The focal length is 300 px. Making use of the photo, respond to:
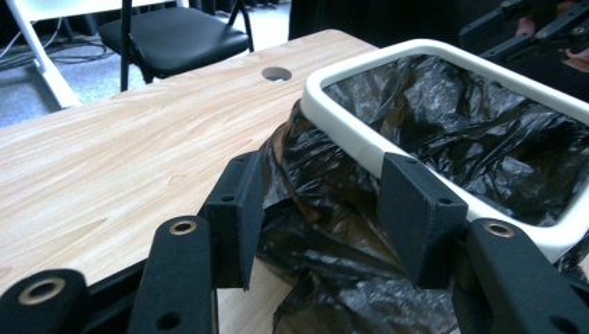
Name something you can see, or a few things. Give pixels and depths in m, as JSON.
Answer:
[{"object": "glossy black bin bag", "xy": [327, 209], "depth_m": 0.181}]

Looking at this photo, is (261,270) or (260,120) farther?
(260,120)

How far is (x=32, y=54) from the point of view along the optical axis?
5.047ft

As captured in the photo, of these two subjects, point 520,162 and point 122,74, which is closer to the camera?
point 520,162

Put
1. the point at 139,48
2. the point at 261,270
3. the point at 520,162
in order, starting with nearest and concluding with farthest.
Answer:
1. the point at 520,162
2. the point at 261,270
3. the point at 139,48

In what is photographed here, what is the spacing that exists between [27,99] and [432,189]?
179.4cm

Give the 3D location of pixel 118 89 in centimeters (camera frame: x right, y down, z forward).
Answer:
(-85.6, -37.8, 146.0)

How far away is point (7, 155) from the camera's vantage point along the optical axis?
0.319 meters

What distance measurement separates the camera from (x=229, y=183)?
0.278 feet

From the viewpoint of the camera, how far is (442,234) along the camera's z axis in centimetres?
7.5

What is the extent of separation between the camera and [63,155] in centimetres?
32.7

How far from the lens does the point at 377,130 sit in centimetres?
21.0

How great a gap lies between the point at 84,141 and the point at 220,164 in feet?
0.528

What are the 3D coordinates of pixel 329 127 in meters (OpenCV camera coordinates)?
(0.020, -0.023, 0.173)

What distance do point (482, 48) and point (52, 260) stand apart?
44.9 centimetres

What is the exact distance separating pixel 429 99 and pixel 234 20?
3.341 feet

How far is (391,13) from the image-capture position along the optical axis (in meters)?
1.386

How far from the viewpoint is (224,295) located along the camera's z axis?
9.44 inches
